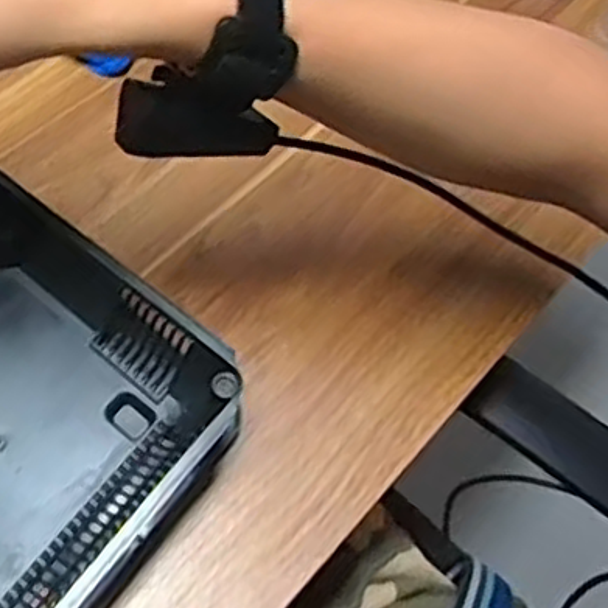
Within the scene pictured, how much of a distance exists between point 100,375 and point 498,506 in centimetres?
43.1

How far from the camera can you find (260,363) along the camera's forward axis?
0.53 m

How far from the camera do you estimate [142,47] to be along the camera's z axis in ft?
1.12

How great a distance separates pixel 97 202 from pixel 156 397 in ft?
0.45

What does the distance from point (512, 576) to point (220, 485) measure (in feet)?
1.28

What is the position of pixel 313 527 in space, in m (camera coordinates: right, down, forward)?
(0.001, 0.111, 0.503)

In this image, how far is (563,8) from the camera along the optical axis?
0.70m

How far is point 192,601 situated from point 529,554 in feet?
1.35

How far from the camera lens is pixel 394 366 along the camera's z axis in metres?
0.54

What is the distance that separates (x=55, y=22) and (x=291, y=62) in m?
0.10

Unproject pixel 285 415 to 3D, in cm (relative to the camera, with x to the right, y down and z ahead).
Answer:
(-1.3, 5.8, 51.9)

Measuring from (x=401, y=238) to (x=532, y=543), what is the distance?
0.35 metres

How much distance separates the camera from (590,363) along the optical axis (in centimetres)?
92.9

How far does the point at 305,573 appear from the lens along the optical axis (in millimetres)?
495

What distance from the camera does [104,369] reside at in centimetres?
48.9

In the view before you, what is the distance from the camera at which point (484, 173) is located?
0.42m

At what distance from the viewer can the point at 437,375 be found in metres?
0.55

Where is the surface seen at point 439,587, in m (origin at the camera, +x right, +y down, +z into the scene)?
(0.082, 0.180, 0.671)
